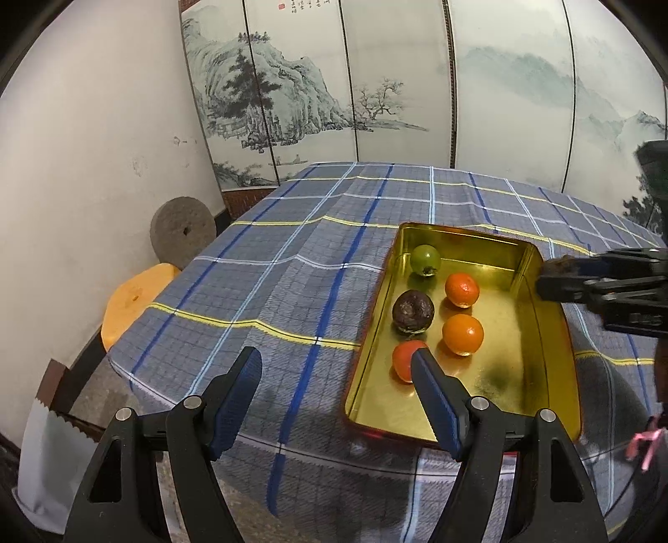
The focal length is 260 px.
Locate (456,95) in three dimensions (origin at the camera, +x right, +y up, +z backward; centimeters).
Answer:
(43.0, 66.2, -65.0)

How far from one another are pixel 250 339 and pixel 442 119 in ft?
3.189

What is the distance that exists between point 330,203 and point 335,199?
0.064 feet

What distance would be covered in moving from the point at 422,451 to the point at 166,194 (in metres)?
1.683

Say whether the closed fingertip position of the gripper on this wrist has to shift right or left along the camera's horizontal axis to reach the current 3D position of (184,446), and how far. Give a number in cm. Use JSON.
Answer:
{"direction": "left", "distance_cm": 4.2}

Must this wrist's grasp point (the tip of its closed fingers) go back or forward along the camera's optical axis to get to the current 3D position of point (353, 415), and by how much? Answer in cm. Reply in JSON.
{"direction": "forward", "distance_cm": 4.7}

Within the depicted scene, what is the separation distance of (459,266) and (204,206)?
5.264 feet

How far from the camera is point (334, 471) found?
0.148 metres

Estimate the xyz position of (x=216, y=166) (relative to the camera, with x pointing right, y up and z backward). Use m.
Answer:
(-0.797, 0.781, -1.468)

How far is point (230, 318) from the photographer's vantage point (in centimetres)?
27.4

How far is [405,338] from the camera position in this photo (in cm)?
23.1

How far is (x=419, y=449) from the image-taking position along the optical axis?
153 mm

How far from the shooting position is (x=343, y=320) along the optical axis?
0.256 metres

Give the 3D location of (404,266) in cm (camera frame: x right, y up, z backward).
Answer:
(8.5, 2.0, -30.4)

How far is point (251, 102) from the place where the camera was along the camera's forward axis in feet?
3.570

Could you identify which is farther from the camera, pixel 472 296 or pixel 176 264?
pixel 176 264

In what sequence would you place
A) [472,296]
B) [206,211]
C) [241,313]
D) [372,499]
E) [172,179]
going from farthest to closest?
[206,211] > [172,179] > [241,313] > [472,296] > [372,499]

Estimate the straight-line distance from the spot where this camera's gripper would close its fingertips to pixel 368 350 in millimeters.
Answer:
76

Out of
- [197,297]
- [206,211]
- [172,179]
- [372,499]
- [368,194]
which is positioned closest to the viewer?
[372,499]

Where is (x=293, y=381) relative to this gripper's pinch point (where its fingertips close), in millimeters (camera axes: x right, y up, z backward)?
(-36, -51, -80)

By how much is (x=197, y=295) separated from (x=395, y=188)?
0.418 meters

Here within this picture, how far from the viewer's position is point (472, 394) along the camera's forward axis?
178 millimetres

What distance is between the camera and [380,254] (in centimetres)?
32.7

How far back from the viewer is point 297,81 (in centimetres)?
96.2

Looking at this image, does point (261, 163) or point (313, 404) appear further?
point (261, 163)

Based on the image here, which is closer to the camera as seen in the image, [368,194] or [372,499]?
[372,499]

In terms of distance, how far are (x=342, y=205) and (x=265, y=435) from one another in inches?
14.89
